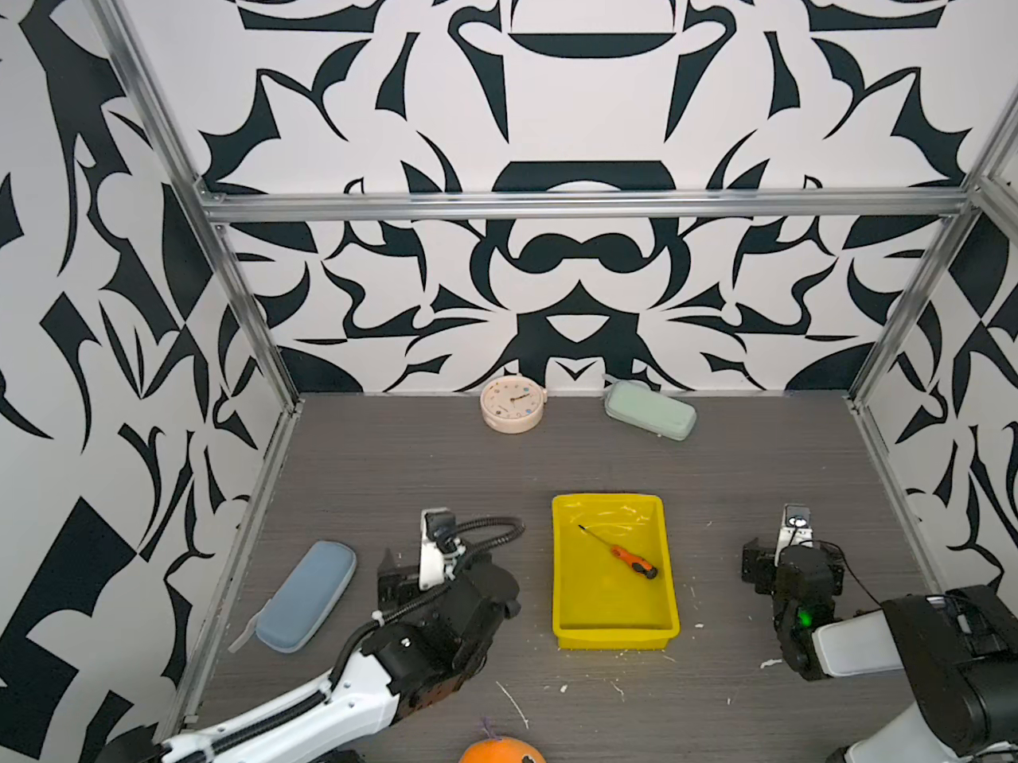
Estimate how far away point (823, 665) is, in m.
0.690
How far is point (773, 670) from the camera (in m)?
0.883
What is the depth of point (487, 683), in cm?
87.1
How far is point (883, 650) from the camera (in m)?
0.590
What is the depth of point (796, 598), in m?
0.749
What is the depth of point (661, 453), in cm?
116.3
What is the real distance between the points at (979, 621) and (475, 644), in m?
0.467
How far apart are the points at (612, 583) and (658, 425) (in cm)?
35.3
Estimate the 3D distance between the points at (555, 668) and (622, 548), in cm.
22.3
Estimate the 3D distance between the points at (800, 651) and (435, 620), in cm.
43.4
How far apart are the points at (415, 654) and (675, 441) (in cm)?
71.1
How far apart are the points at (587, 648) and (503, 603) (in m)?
0.324
